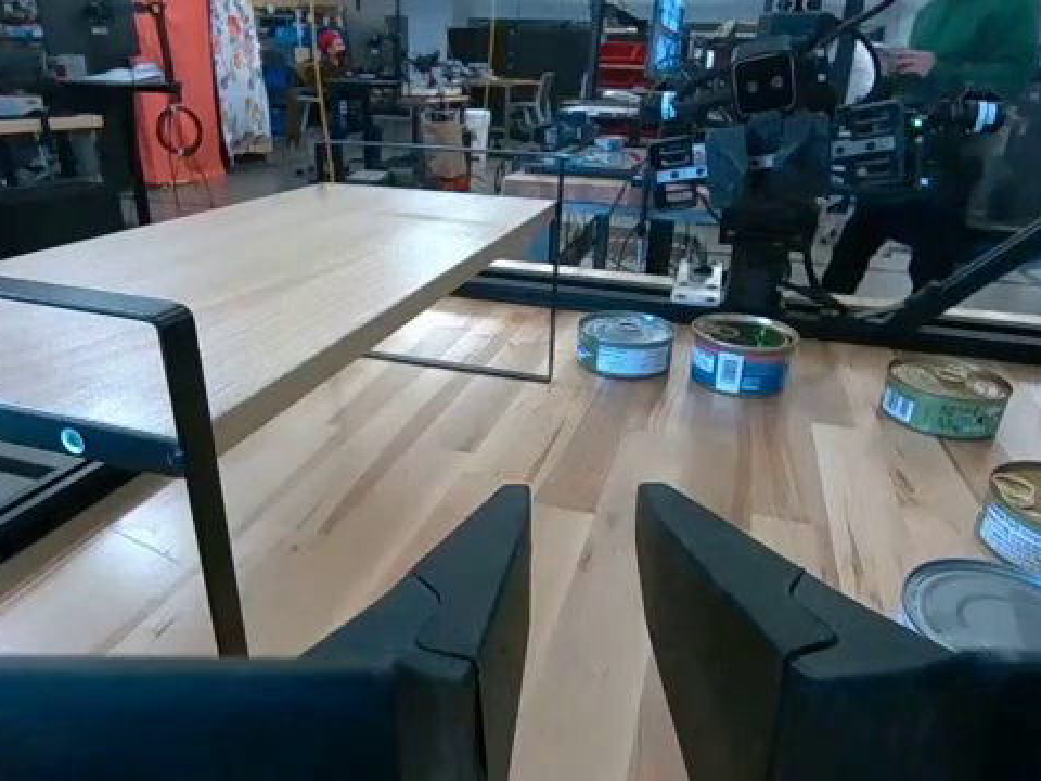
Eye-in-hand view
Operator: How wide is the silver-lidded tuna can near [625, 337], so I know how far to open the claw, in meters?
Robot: 0.079 meters
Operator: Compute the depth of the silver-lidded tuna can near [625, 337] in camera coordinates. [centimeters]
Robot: 59.5 centimeters
